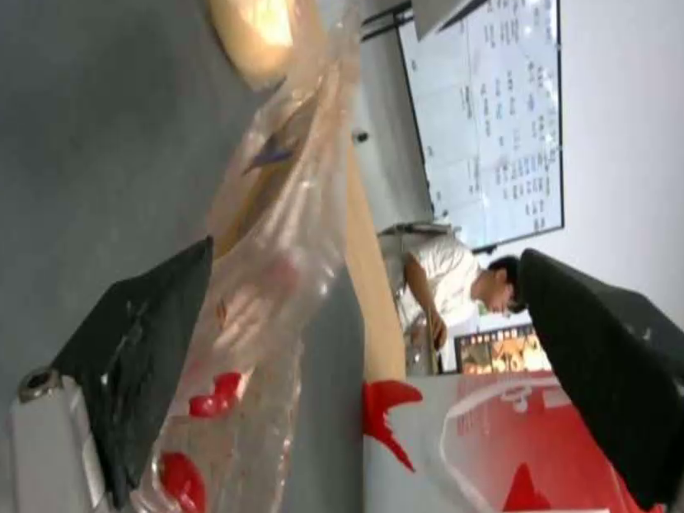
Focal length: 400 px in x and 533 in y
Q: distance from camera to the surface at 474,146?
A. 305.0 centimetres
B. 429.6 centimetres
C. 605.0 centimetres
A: A. 305.0 centimetres
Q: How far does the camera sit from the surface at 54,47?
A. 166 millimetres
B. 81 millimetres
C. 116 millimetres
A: A. 166 millimetres
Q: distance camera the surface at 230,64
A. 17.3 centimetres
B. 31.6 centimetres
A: B. 31.6 centimetres
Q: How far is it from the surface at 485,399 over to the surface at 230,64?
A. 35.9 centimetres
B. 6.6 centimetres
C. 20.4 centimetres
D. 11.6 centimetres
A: A. 35.9 centimetres
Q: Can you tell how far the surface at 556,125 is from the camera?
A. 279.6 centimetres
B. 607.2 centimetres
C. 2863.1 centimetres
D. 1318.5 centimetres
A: A. 279.6 centimetres
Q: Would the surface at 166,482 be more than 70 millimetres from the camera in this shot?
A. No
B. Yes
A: B. Yes
